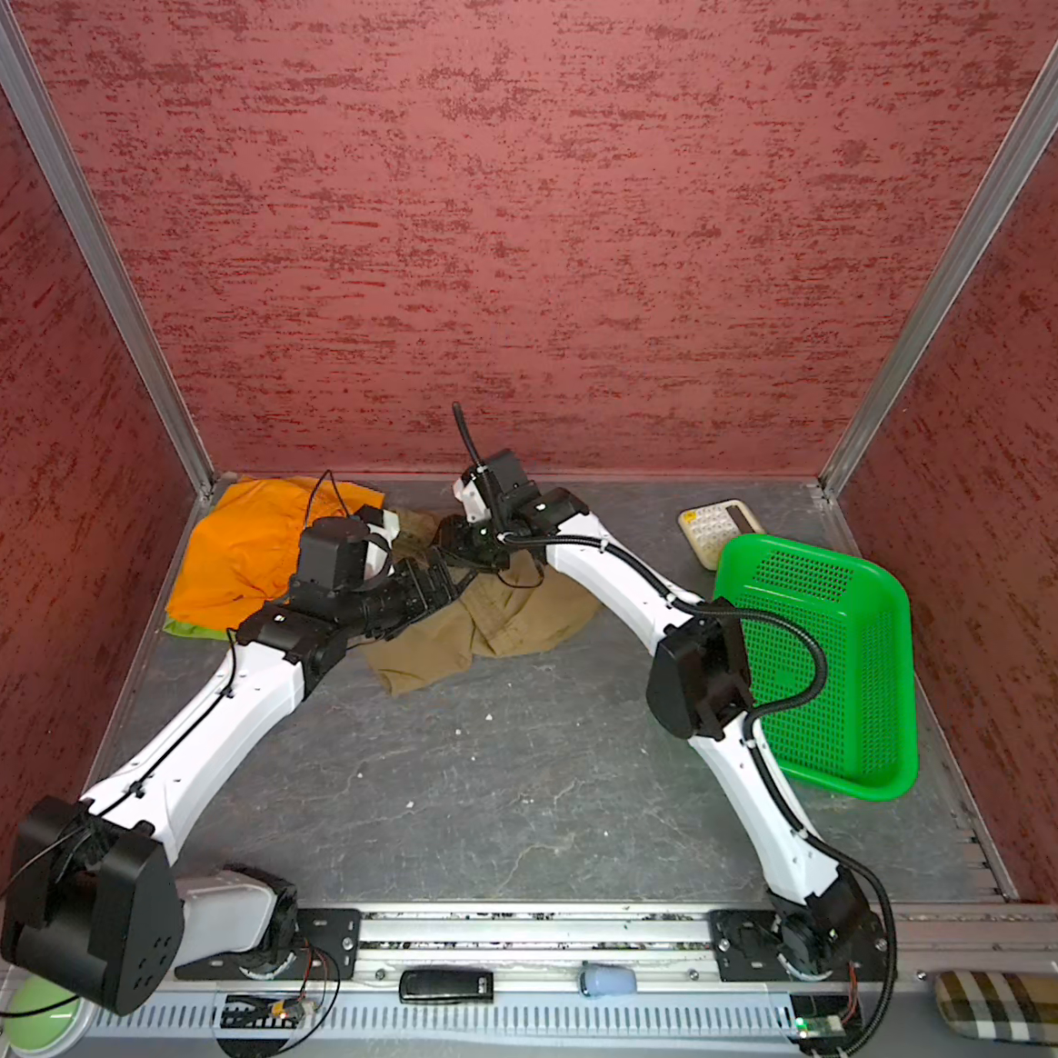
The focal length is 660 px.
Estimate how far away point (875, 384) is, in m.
1.106
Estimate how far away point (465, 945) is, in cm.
76.4
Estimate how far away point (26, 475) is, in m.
0.801
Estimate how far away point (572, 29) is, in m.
0.740
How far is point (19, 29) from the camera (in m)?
0.750
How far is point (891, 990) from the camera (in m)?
0.703
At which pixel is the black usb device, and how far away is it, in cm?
(418, 983), 69.2 cm
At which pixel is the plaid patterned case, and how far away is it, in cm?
(1023, 1006), 68.6 cm
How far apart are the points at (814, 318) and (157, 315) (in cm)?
103.1
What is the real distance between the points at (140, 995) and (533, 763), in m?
0.547
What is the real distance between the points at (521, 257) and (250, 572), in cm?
62.3
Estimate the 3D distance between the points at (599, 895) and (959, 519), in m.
0.734
